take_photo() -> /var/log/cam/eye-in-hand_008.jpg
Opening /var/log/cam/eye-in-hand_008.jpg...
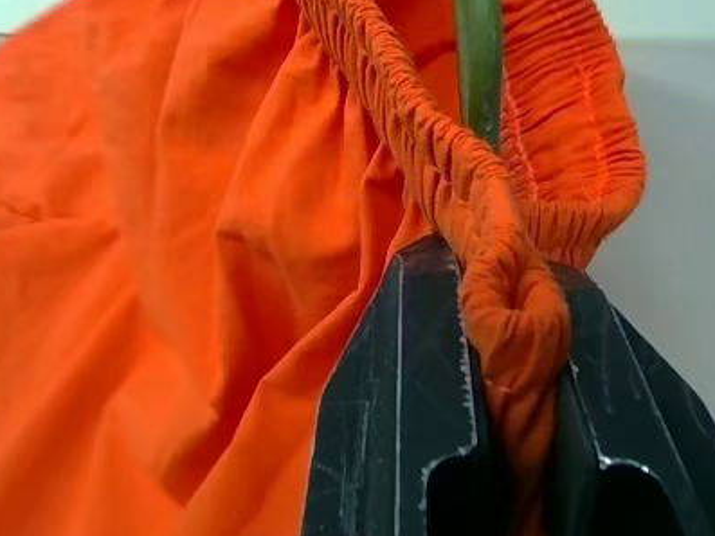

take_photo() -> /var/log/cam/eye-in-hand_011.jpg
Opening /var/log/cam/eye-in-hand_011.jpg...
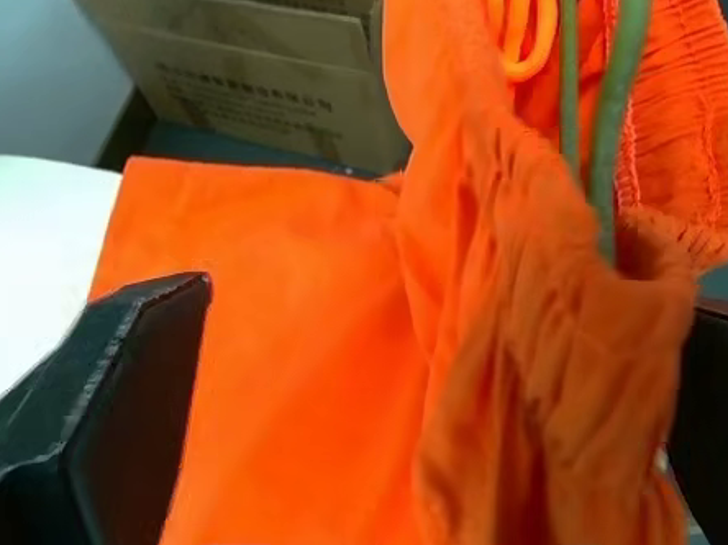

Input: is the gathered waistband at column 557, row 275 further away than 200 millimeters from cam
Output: no
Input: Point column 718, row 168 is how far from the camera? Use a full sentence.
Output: Along the camera's viewing axis, point column 718, row 168 is 101 millimeters out.
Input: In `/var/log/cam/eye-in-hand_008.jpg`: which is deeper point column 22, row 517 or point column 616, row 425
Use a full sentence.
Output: Depth comparison of point column 22, row 517 and point column 616, row 425: the farther is point column 22, row 517.
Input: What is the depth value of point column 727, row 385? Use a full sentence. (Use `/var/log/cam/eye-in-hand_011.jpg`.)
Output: Point column 727, row 385 has a depth from the camera of 76 millimeters.
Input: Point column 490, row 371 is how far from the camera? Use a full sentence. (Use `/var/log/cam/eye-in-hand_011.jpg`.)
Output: The camera is separated from point column 490, row 371 by 80 millimeters.
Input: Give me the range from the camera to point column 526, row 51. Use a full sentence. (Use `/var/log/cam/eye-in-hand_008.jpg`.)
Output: Point column 526, row 51 is at a depth of 139 millimeters.
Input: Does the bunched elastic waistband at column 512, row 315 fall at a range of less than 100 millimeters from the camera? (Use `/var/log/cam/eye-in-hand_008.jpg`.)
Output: yes
